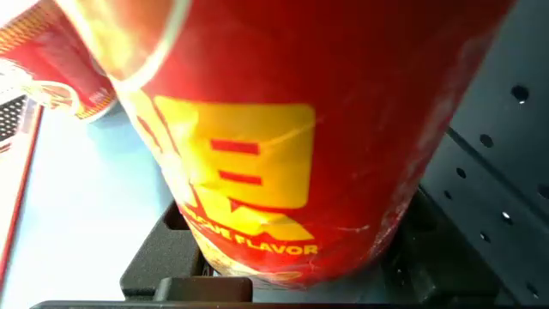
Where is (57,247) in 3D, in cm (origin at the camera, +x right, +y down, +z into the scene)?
(-16.7, 7.2, 21.3)

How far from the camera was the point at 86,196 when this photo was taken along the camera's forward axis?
236mm

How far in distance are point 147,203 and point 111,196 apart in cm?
3.7

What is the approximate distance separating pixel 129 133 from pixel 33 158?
4.13 inches

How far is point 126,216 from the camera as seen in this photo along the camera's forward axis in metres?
0.217

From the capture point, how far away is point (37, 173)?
26.1 cm

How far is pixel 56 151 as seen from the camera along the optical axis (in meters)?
0.272

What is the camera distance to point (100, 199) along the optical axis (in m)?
0.231

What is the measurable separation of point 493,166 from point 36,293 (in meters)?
0.283

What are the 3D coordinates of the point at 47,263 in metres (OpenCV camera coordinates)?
(-0.169, 0.082, 0.207)

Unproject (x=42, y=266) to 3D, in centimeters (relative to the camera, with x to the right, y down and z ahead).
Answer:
(-17.2, 8.4, 20.7)

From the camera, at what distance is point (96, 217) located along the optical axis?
8.74 inches

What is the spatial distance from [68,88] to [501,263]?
1.077 ft

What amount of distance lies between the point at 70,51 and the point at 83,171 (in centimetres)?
10.4

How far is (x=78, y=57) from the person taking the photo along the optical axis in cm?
24.2

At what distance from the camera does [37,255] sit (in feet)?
0.698

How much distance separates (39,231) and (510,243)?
31.0 centimetres

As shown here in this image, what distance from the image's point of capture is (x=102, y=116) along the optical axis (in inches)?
11.25
